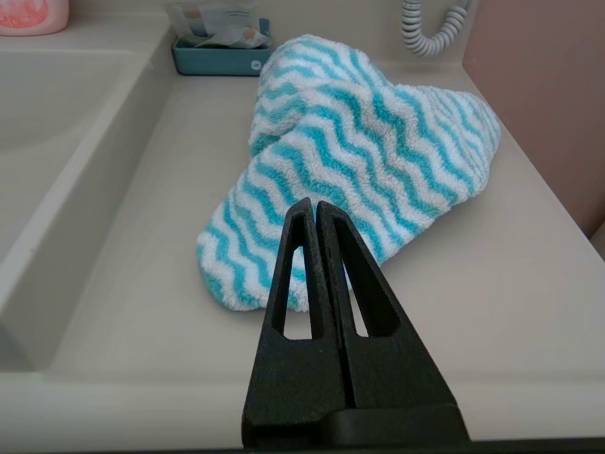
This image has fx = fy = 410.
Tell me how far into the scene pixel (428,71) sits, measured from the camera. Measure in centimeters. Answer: 48.8 cm
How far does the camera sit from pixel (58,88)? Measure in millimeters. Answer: 411 mm
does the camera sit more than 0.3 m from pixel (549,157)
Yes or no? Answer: Yes
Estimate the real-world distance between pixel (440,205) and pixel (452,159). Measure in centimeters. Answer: 3.3 cm
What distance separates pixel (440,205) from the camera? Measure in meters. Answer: 0.267 m
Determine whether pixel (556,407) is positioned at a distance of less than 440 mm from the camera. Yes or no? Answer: Yes
